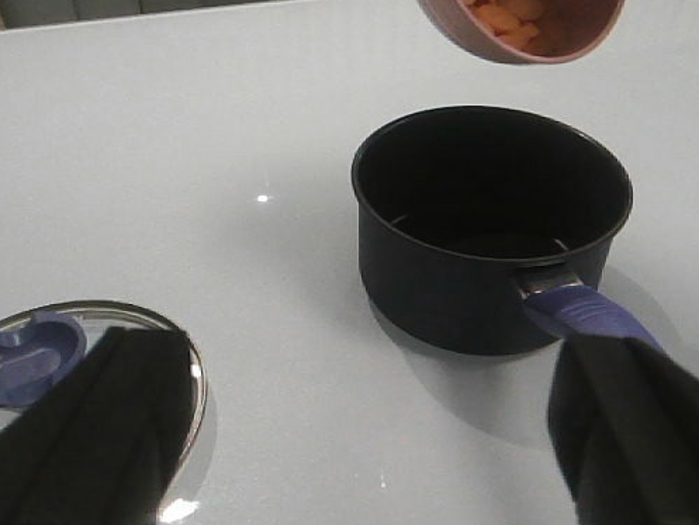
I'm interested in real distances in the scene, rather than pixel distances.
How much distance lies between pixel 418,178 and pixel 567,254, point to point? 165 millimeters.
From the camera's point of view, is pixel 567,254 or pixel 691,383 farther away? Pixel 567,254.
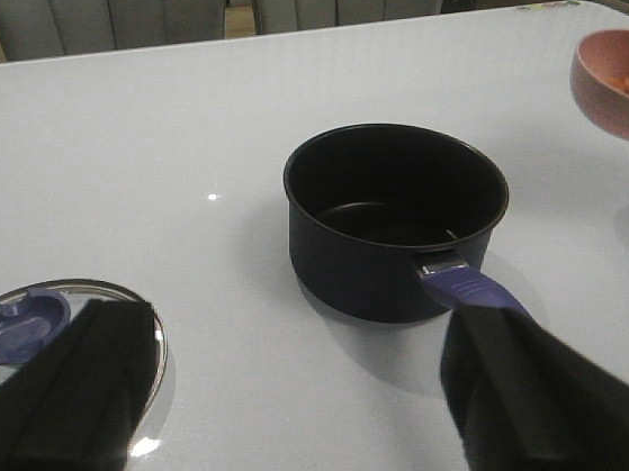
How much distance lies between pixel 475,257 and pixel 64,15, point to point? 1074 millimeters.
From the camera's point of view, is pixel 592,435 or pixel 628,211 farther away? Pixel 628,211.
